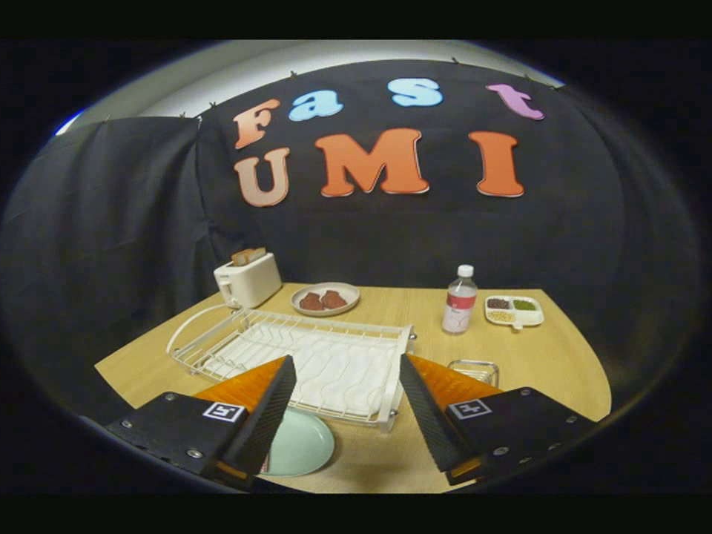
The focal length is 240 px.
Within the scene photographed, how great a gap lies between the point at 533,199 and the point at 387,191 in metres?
0.493

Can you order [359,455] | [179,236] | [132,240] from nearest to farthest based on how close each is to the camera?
[359,455] → [132,240] → [179,236]

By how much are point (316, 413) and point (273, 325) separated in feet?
1.069

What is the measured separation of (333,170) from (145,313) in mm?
1077

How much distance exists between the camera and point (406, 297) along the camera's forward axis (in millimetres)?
694

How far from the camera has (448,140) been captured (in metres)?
0.630

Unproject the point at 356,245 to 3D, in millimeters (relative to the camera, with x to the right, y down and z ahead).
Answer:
(2, -89, 852)

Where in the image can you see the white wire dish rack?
(297, 355)

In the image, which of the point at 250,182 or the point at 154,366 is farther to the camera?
the point at 250,182

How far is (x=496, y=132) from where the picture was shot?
1.835 ft

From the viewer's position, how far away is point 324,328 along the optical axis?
55.0 cm

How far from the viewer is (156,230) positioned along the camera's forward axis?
32.20 inches

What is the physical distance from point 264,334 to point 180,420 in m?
0.520

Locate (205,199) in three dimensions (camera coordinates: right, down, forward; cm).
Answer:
(-75.9, -41.0, 103.0)

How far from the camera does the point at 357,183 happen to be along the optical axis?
2.566ft

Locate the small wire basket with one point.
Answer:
(474, 369)

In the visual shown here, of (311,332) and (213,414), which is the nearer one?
(213,414)

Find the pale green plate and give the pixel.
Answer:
(301, 445)

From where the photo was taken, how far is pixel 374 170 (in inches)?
29.36

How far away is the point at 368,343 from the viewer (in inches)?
18.60
